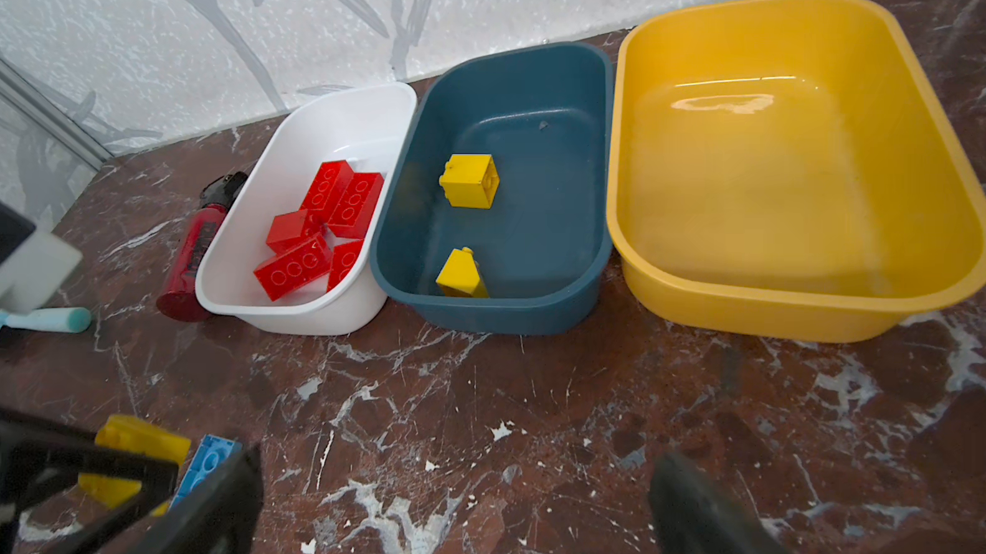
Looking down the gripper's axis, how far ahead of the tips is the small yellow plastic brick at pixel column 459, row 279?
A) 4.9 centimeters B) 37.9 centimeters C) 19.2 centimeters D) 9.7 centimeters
C)
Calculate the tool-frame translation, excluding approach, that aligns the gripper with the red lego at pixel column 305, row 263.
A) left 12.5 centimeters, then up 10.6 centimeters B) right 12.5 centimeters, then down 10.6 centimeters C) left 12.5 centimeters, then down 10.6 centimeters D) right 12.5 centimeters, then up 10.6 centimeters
C)
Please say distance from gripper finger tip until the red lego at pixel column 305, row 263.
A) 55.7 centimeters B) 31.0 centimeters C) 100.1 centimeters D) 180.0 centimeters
B)
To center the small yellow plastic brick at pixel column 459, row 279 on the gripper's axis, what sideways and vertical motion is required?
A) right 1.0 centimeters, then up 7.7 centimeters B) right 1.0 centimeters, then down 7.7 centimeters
B)
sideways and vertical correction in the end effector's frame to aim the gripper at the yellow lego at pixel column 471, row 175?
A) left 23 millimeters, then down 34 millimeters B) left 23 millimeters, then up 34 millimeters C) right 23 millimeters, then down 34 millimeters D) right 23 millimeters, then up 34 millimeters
C)
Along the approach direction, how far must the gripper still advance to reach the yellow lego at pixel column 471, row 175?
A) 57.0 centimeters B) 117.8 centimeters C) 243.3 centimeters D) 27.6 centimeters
D)
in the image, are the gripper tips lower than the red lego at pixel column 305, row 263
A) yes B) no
A)
